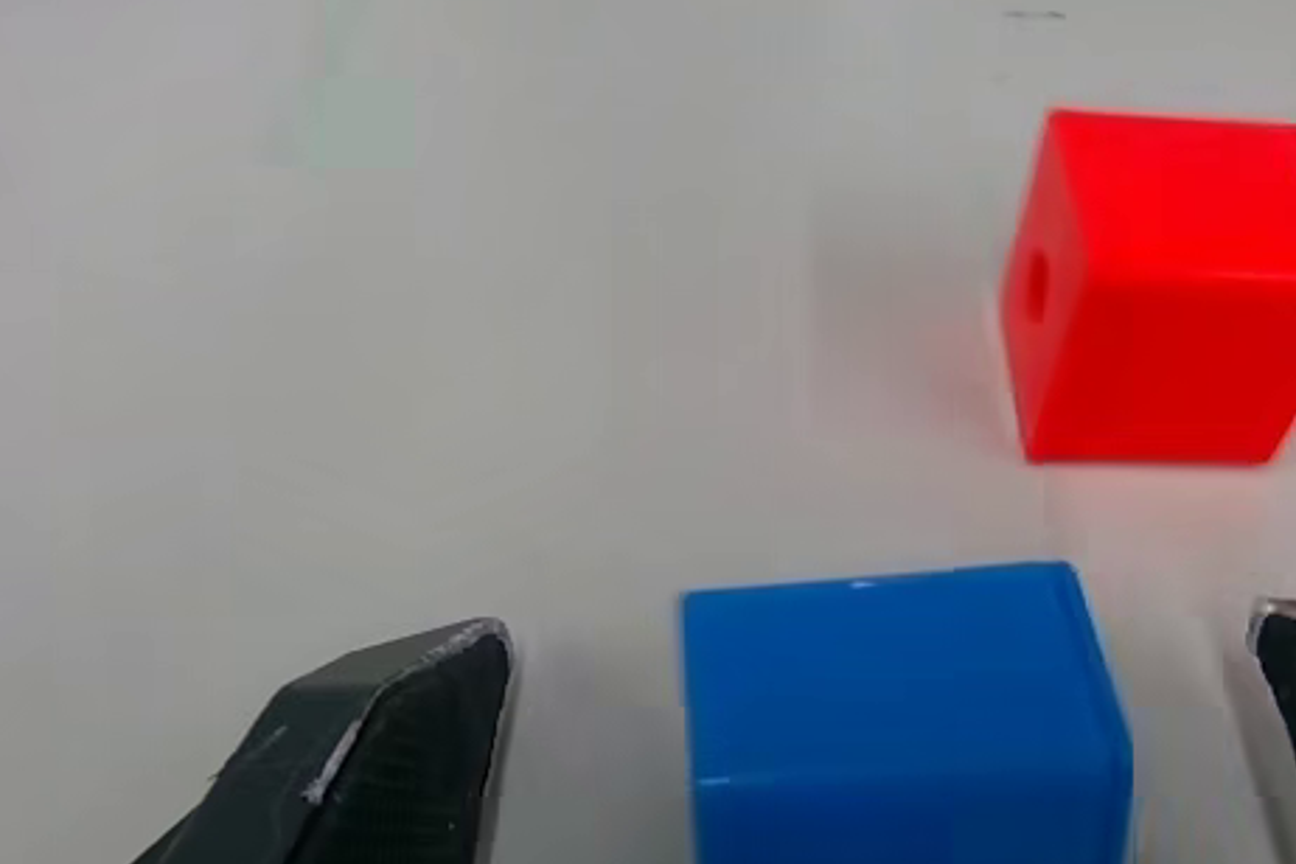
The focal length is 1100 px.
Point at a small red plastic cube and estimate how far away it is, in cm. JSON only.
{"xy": [1176, 281], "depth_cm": 10.9}
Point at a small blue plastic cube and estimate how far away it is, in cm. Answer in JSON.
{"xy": [901, 761], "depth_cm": 7.7}
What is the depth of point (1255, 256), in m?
0.11
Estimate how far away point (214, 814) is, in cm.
6.4
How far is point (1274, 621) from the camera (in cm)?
9.2
